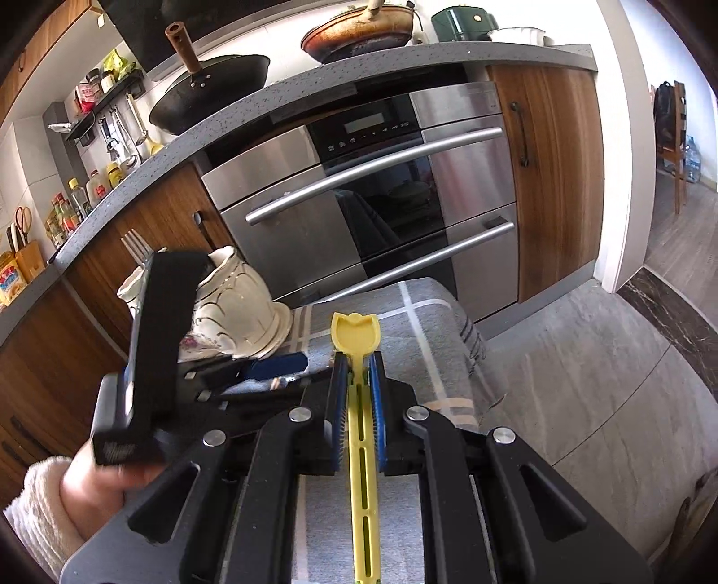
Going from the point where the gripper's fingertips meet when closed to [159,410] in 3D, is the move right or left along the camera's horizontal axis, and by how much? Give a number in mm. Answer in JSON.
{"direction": "left", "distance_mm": 89}

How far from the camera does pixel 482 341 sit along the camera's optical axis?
369mm

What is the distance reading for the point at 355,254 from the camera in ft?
1.766

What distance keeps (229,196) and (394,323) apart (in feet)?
1.189

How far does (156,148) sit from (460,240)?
1.068 meters

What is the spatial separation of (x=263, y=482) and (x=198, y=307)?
0.221m

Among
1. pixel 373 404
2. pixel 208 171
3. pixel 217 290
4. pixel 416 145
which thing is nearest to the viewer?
pixel 373 404

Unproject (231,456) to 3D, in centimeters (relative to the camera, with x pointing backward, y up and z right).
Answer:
(-6.3, -4.6, -3.5)

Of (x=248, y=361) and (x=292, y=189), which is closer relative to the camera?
(x=248, y=361)

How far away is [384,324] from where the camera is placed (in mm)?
274

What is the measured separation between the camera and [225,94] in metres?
0.467

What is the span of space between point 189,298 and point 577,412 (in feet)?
2.713

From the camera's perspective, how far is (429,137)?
43.7 centimetres

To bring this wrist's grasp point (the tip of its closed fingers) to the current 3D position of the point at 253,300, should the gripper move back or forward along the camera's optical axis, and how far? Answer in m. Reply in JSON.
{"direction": "forward", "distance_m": 0.127}

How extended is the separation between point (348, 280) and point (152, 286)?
47.8cm

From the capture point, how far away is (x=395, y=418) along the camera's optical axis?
0.079 metres

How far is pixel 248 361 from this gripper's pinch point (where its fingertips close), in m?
0.115

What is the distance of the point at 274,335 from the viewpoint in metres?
0.283

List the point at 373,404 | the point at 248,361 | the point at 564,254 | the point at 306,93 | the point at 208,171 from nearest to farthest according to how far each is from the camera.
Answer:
1. the point at 373,404
2. the point at 248,361
3. the point at 306,93
4. the point at 208,171
5. the point at 564,254

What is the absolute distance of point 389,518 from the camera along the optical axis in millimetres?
132

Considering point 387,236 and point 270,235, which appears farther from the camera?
point 387,236

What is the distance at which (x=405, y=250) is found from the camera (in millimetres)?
558

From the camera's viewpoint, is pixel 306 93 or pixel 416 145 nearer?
pixel 306 93

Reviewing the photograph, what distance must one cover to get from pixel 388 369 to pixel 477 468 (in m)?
0.171

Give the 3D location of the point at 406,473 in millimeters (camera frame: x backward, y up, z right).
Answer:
(-65, -50, 14)

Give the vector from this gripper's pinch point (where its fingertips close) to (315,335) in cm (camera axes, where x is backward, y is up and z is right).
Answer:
(-16.9, -0.8, -4.5)

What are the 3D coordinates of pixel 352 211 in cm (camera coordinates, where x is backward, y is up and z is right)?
(-49.1, 15.1, -0.7)
